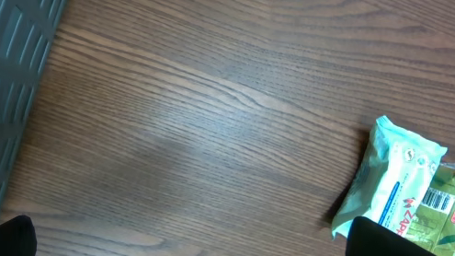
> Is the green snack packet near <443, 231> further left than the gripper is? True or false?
false
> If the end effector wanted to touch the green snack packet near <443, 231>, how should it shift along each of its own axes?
27.4 cm to the right, 16.5 cm down, 16.4 cm forward
